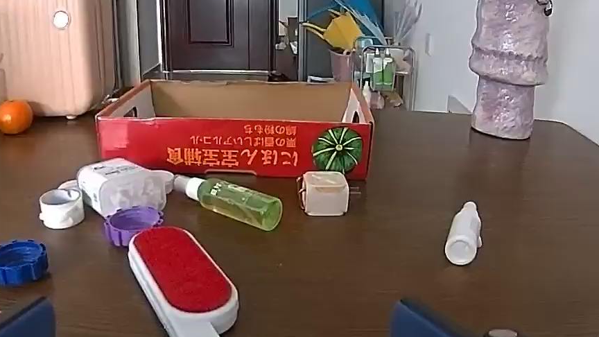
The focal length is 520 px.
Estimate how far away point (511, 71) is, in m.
0.70
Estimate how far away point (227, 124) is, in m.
0.59
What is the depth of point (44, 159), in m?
0.69
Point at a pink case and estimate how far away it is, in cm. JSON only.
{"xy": [51, 23], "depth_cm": 79.5}
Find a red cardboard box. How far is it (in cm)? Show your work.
Location: (182, 127)
Edge pixels: (96, 123), (372, 132)
Span in pixels = √((372 − 96)² + (132 − 123)²) = 276 px
Real span ≈ 32.5 cm
Distance = focal length × real span ÷ span in pixels = 520 × 32.5 ÷ 276 = 61.2 cm
